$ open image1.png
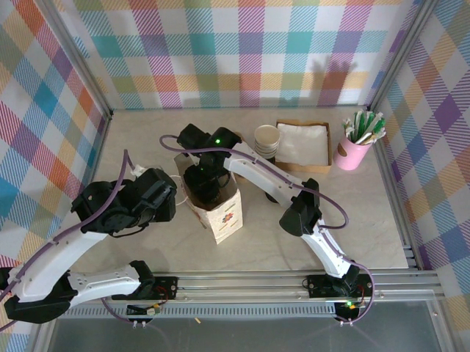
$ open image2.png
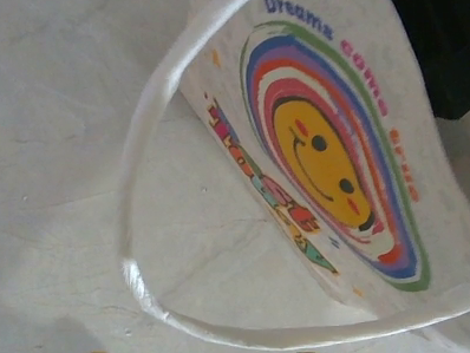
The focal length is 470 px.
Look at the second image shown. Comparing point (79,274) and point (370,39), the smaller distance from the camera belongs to point (370,39).
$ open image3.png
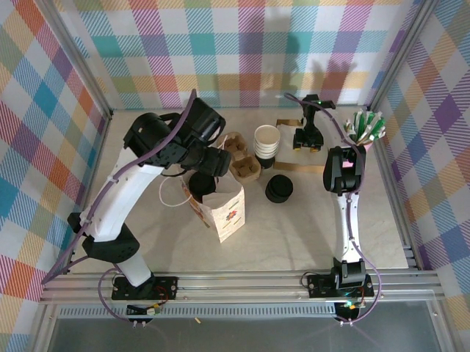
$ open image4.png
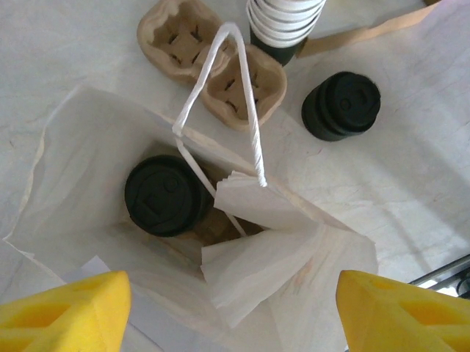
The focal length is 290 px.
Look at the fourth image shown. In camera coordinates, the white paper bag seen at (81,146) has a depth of 0.219 m.
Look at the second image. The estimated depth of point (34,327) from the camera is 0.331 m.
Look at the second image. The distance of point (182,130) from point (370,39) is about 0.256 m.
